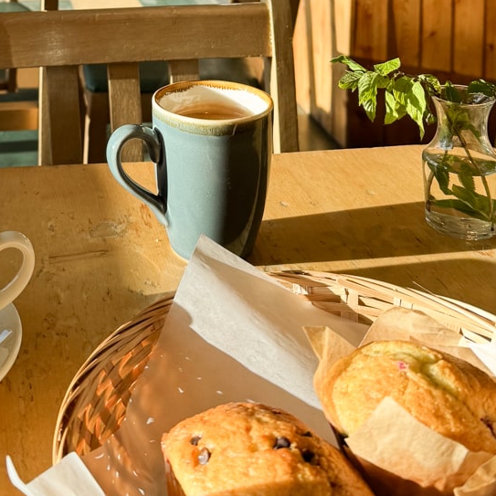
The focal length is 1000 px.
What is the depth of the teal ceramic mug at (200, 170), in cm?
85.6
